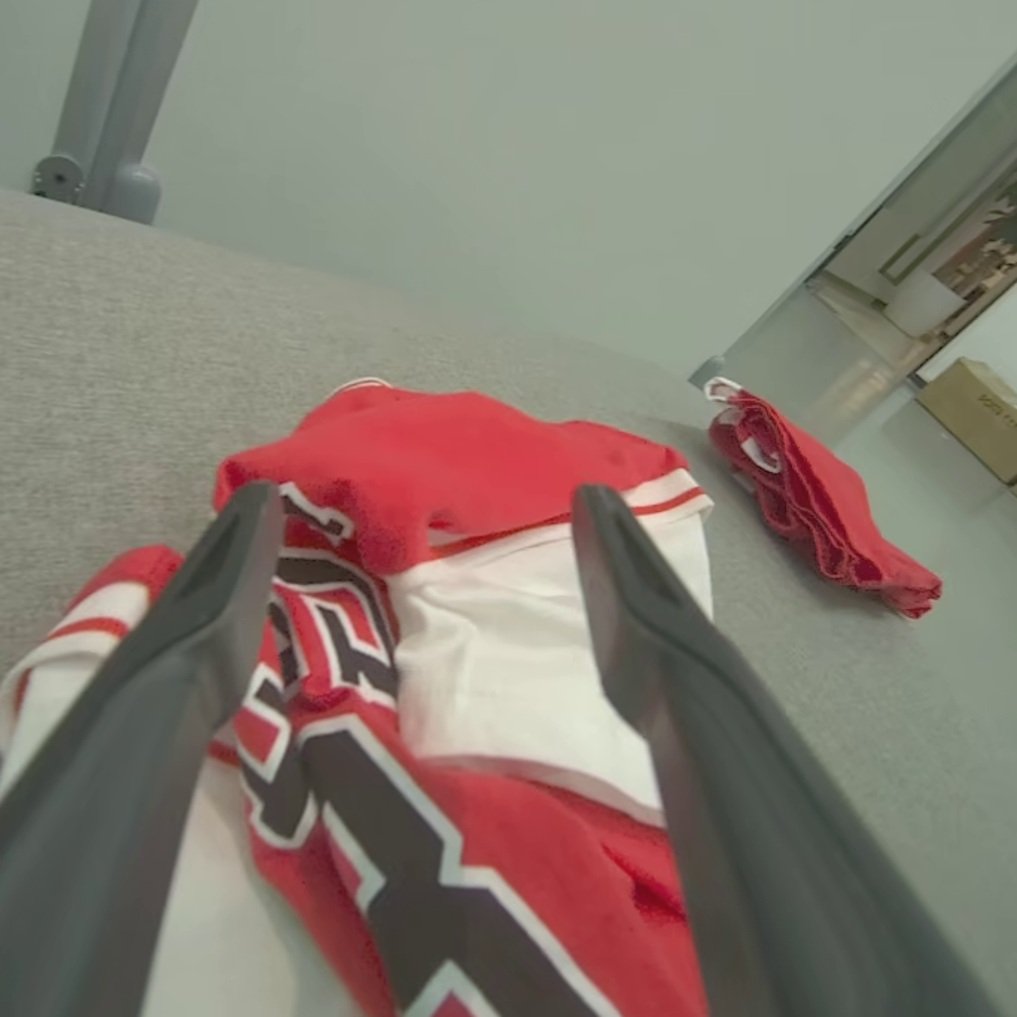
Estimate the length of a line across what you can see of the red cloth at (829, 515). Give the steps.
Actual size ~ 16.3 cm
Endpoints: (722, 417), (930, 607)
Apparent size = sqrt((930 - 722)**2 + (607 - 417)**2) = 282 px
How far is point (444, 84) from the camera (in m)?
0.633
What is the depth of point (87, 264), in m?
0.250
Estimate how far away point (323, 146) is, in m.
0.644
